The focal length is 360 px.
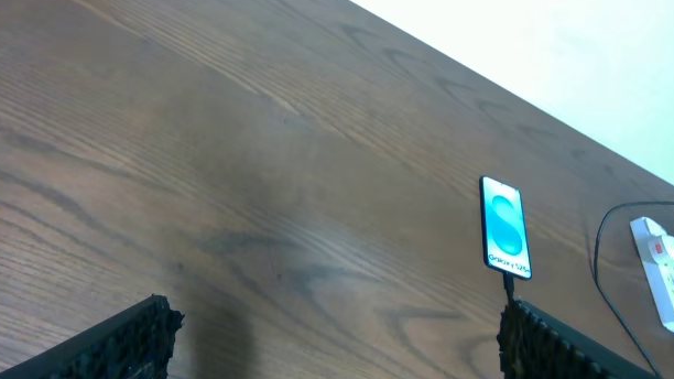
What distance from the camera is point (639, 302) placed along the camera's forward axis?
0.558 meters

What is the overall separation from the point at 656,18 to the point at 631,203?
0.341 metres

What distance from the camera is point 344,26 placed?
636 mm

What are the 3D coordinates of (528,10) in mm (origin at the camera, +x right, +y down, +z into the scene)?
(339, -318, 626)

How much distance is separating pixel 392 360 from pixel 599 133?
72.1cm

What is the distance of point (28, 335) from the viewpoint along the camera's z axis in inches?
10.64

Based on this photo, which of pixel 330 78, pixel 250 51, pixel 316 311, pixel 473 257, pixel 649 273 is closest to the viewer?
pixel 316 311

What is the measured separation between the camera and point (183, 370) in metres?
0.295

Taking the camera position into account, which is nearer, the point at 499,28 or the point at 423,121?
the point at 423,121

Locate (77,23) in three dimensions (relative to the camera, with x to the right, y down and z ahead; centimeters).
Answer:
(-30.8, -19.7, 42.6)

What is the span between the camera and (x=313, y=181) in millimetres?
441

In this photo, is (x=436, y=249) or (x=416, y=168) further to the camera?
(x=416, y=168)

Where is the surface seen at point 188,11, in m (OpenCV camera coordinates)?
(-0.211, -0.253, 0.510)

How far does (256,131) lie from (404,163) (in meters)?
0.214

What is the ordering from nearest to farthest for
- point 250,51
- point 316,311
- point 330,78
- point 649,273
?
1. point 316,311
2. point 250,51
3. point 330,78
4. point 649,273

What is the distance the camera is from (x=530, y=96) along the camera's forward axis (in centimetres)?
74.4

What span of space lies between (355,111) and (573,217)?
42.1cm

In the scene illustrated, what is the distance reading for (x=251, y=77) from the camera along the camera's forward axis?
0.489 m

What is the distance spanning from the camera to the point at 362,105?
21.57 inches

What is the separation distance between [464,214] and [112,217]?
16.94 inches

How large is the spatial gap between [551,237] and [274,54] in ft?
1.683

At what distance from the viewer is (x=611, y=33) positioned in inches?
24.39
